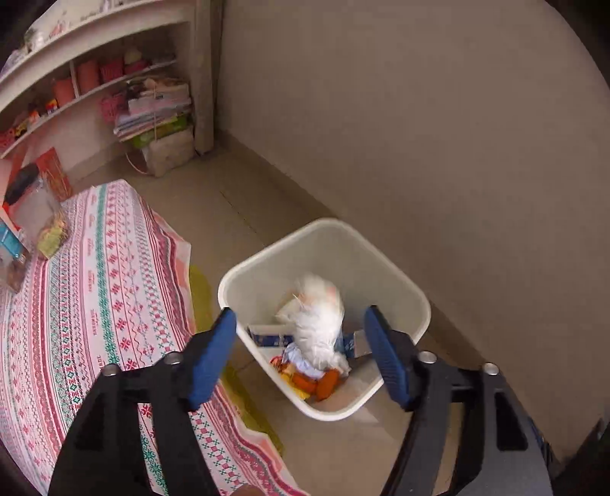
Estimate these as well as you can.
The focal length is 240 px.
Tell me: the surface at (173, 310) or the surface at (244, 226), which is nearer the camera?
surface at (173, 310)
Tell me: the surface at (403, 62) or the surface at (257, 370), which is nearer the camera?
surface at (403, 62)
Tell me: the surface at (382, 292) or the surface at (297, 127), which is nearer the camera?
surface at (382, 292)
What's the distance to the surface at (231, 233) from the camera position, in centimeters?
66.7
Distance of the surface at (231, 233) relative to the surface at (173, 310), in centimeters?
41.8
